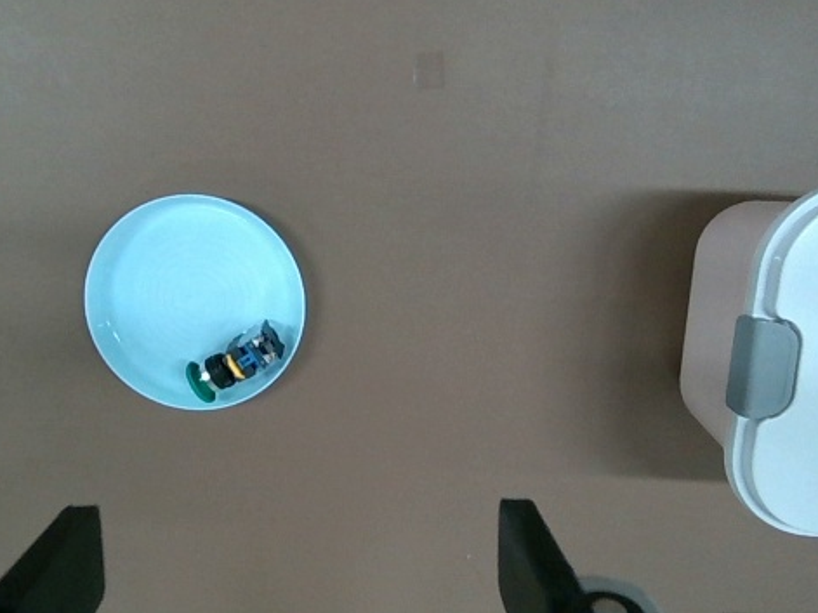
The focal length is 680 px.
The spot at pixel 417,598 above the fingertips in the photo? No.
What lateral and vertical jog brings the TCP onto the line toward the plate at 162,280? Left by 148 millimeters; up by 10 millimeters.
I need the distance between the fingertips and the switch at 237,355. 394 millimeters.
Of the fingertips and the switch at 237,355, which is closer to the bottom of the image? The fingertips.
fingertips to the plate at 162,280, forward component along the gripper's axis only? 410 millimeters.
